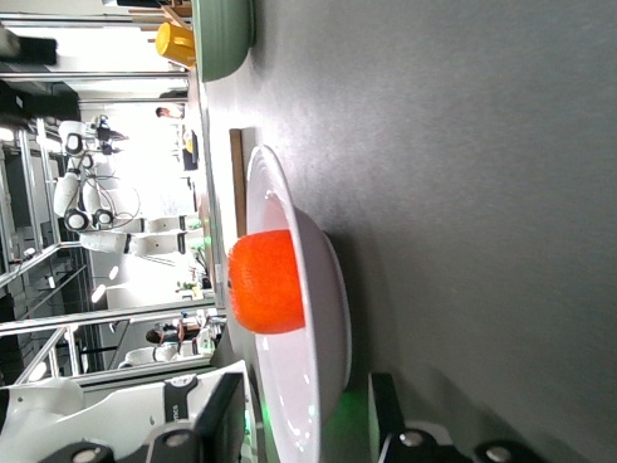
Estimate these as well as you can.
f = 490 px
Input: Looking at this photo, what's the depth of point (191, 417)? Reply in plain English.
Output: I'd say 776 millimeters.
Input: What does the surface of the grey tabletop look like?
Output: Plain with a fine speckled grain
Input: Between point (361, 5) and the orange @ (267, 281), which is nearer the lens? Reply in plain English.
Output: I'd say point (361, 5).
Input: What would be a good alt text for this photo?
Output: A sideways view of an orange fruit in a white bowl on a grey table, with robot arms in the background.
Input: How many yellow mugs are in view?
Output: There is one yellow mug.
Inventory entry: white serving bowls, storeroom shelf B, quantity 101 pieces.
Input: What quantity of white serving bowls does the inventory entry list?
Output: The entry lists 101 pieces.
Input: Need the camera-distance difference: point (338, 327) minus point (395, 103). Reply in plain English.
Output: By about 50 millimeters.
